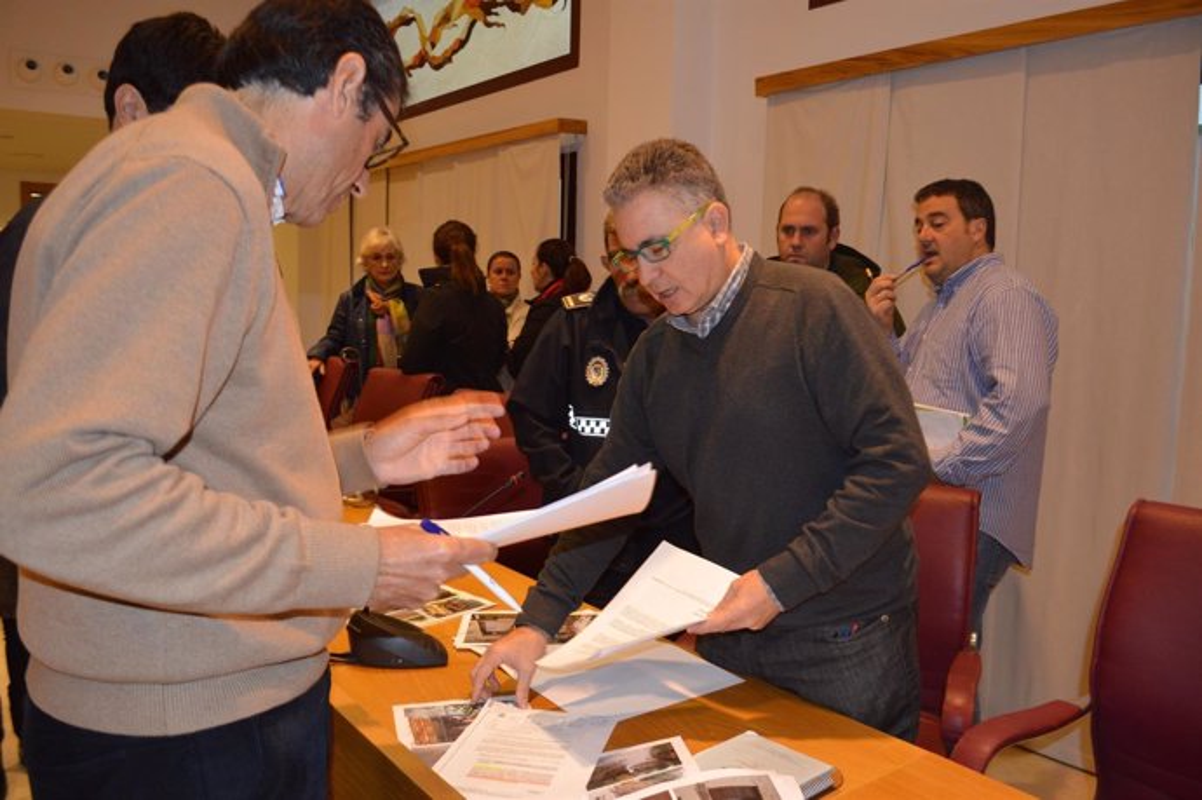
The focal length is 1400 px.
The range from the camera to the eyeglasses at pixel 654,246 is 2.01m.
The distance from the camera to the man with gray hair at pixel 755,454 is 1.98m.
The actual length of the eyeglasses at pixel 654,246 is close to 0.17m.
